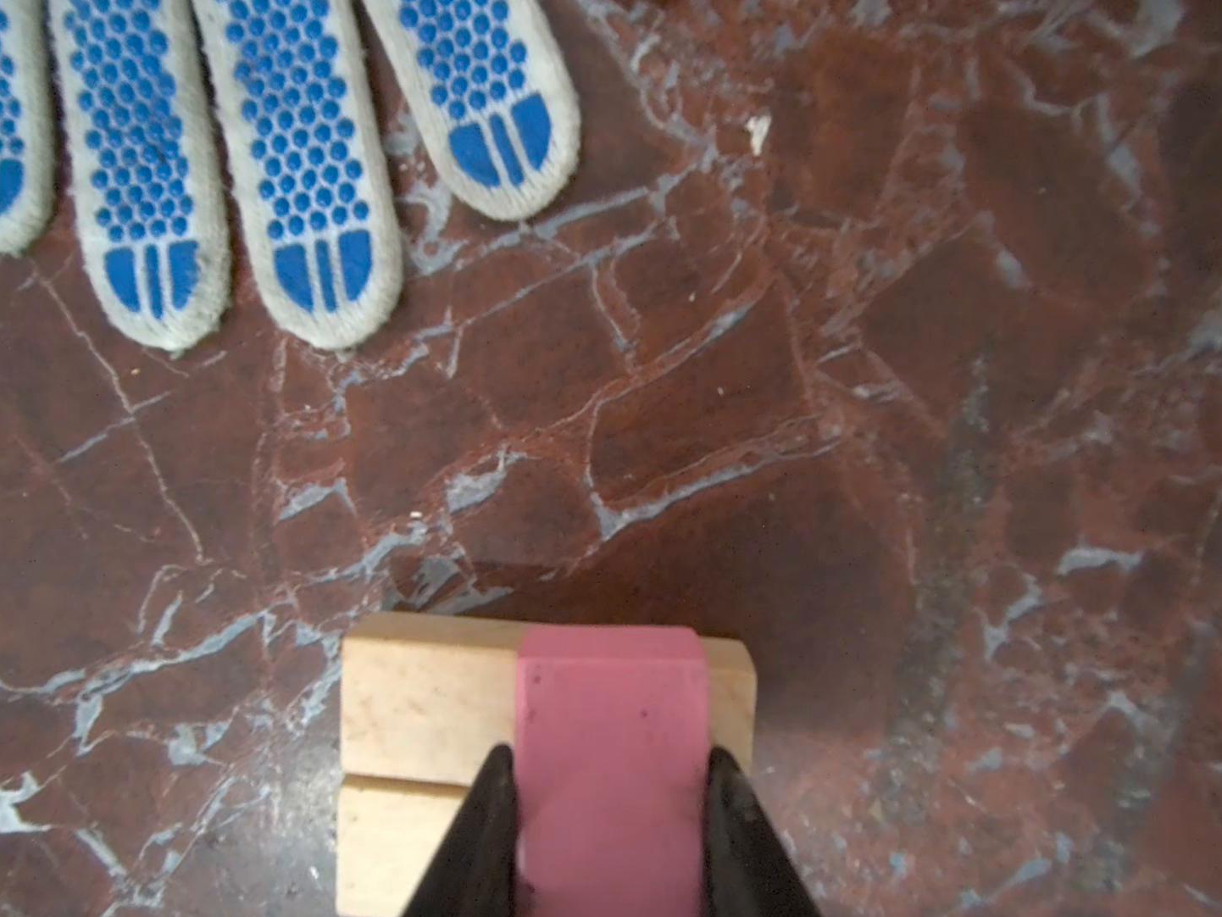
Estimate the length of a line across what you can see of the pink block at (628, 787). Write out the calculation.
True span ~ 2.8 cm
Endpoints: (517, 787), (703, 787)
Apparent span = 703 - 517 = 186 px
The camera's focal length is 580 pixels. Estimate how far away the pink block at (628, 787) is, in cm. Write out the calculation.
Distance = focal length * true span / apparent span = 580 * 2.8 / 186 = 8.7 cm
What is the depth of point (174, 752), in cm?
12.5
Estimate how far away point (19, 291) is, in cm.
12.0
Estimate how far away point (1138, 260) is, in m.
0.10
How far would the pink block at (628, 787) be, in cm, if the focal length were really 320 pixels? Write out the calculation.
Distance = focal length * true span / apparent span = 320 * 2.8 / 186 = 4.8 cm
